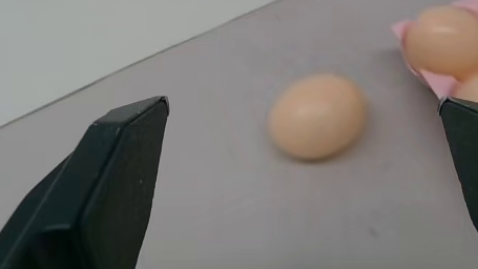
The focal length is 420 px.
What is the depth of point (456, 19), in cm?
20.0
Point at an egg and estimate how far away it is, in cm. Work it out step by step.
Position in the image: (319, 115)
Edges: (284, 151), (352, 83)
Span in pixels = sqrt((352 - 284)^2 + (151 - 83)^2) = 96 px
Actual span: about 4.6 cm
Depth = focal length * actual span / span in pixels = 420 * 4.6 / 96 = 20.1 cm
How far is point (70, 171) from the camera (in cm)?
6.7
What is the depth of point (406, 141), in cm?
20.7
